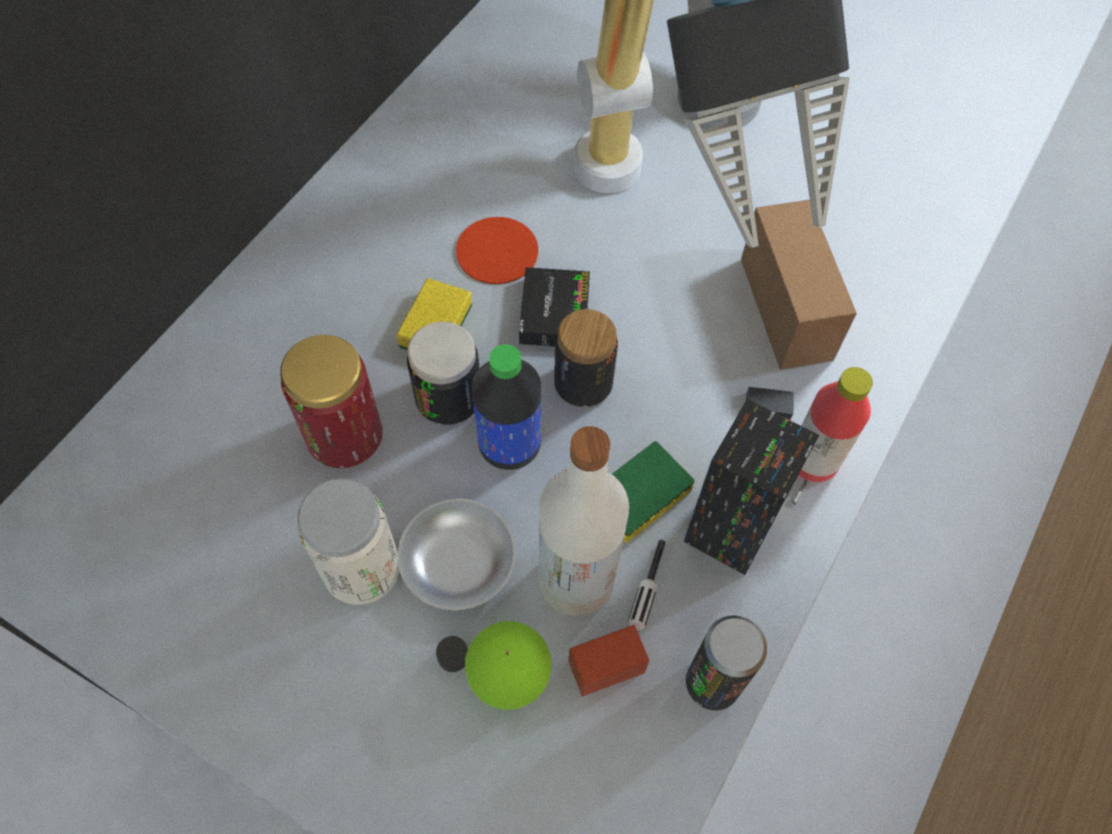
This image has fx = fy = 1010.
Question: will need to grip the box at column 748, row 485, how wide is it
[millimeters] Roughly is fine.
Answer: 70

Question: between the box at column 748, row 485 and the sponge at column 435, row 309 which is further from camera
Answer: sponge

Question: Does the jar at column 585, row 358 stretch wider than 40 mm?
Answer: Yes.

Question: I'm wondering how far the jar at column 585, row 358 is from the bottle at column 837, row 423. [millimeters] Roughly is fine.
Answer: 254

